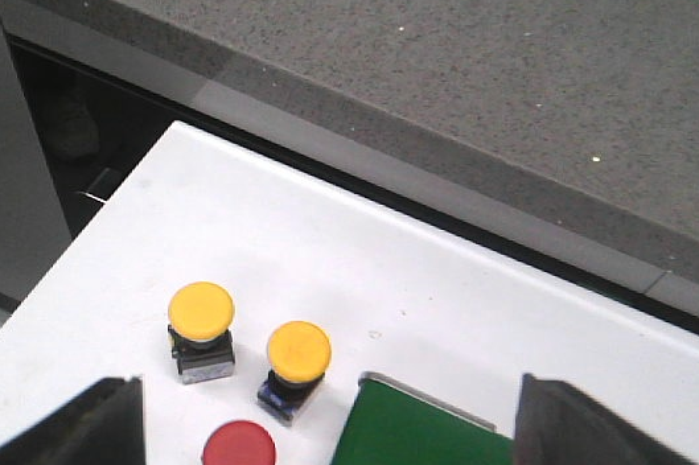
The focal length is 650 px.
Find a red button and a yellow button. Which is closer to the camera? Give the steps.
Red button: pixel (241, 455), depth: about 33.7 cm
Yellow button: pixel (299, 345), depth: about 37.5 cm
Comparison: 33.7 < 37.5
Answer: red button
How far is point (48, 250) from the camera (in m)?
0.898
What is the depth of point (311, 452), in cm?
41.4
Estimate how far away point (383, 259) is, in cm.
51.2
